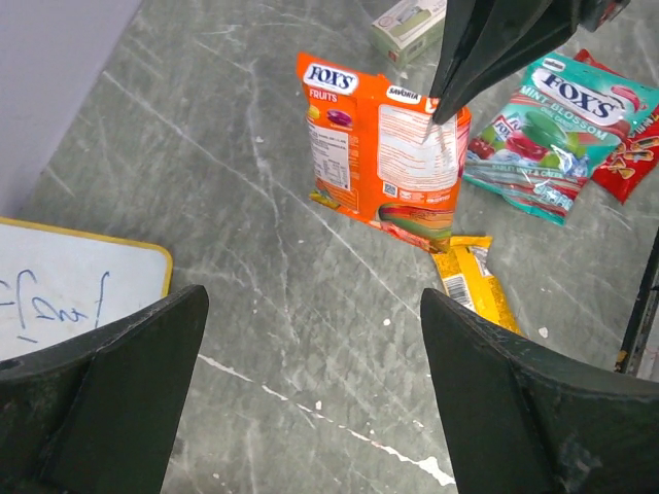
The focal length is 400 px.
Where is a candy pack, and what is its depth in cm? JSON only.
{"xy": [573, 110], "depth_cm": 41.3}
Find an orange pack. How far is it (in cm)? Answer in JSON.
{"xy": [392, 179], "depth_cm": 28.8}
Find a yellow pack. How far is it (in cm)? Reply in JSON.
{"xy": [470, 283], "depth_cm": 40.8}
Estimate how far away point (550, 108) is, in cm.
41.4
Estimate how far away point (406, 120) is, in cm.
24.3
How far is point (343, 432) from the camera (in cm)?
41.2
